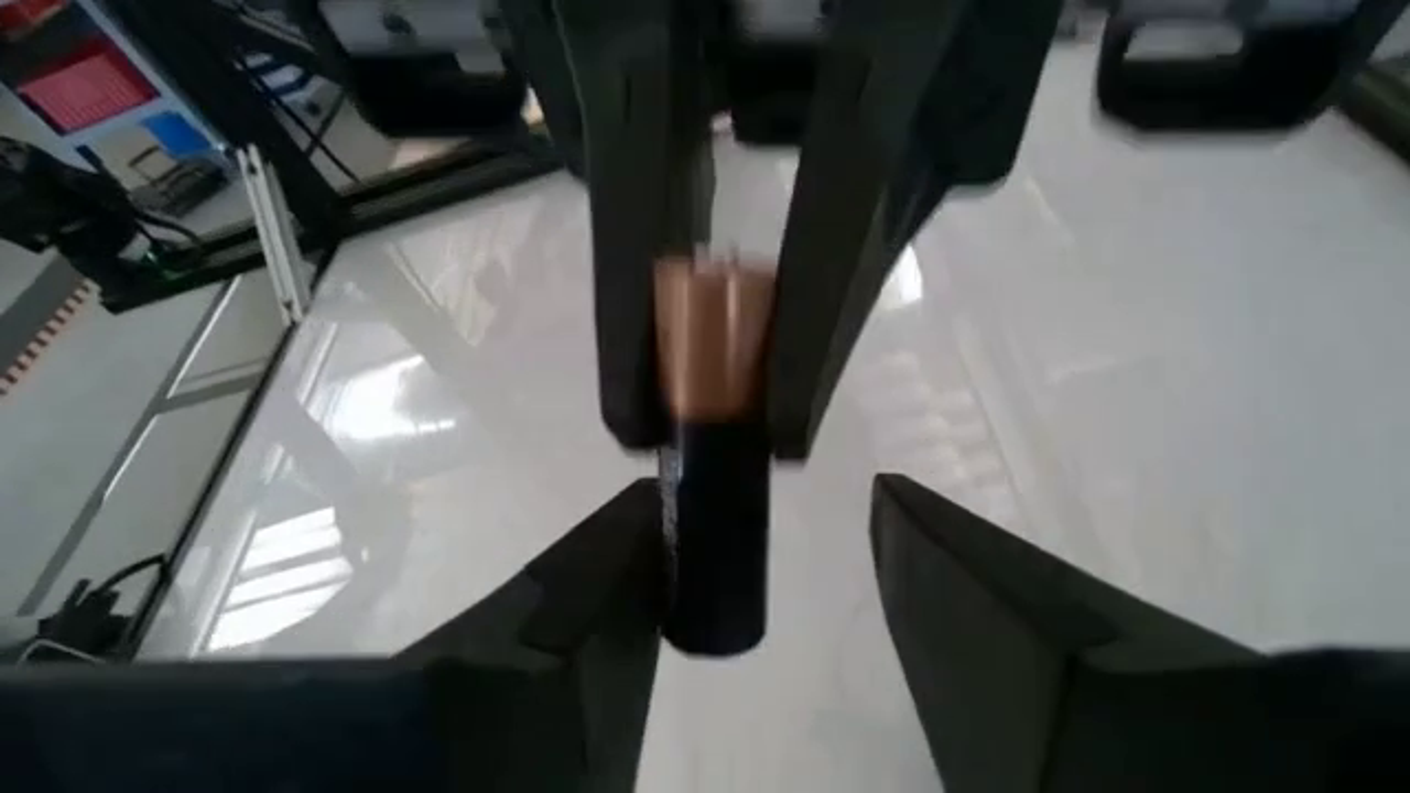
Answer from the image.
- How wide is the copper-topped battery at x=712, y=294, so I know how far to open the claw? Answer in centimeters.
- I'd put it at 1.2 centimeters.
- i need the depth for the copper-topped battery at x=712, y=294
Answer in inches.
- Estimated at 3.1 inches.
